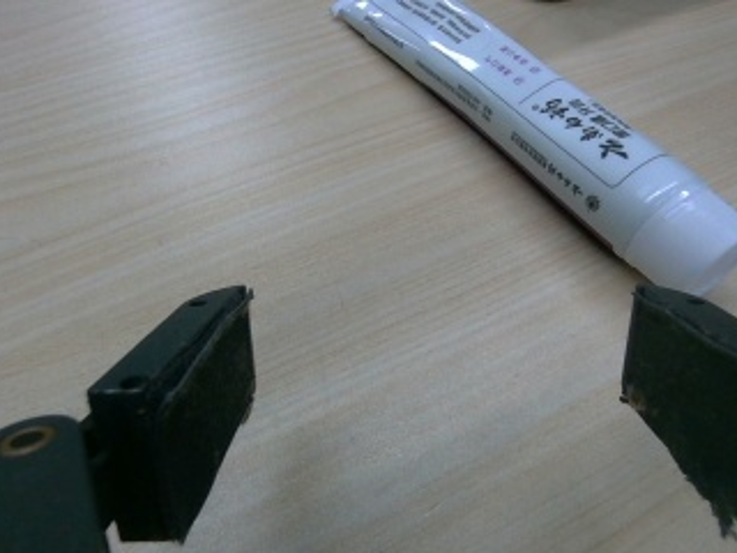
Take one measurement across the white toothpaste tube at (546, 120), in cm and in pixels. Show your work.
Physical span ≈ 2.9 cm
Edge pixels: (514, 159), (575, 87)
Span in the image = √((575 - 514)² + (159 - 87)²) = 94 px
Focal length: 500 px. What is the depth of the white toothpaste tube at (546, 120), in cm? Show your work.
Depth = focal length · physical span / span in the image = 500 · 2.9 / 94 = 15.4 cm
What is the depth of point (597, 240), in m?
0.160
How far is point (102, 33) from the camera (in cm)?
22.6
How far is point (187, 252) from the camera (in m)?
0.155
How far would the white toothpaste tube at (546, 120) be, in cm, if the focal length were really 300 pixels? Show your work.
Depth = focal length · physical span / span in the image = 300 · 2.9 / 94 = 9.3 cm
